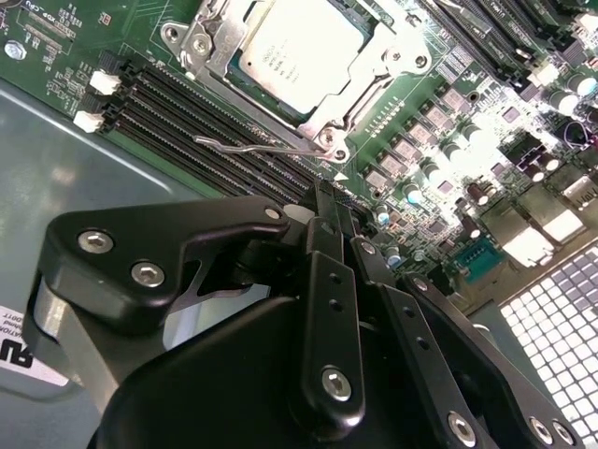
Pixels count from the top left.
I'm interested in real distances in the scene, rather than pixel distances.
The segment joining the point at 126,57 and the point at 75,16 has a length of 29 mm.
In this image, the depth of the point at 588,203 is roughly 188 mm.
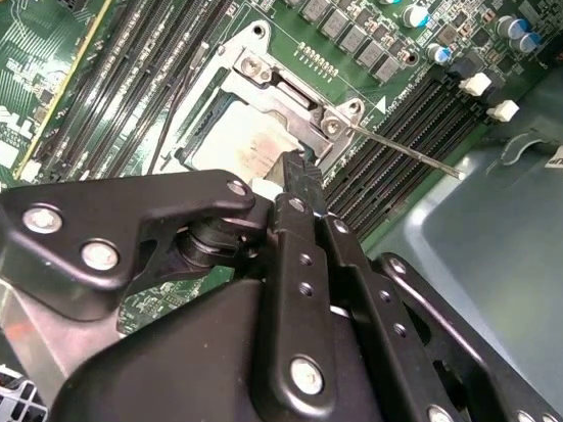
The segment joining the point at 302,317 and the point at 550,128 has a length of 160 mm.
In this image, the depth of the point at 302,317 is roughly 77 mm.
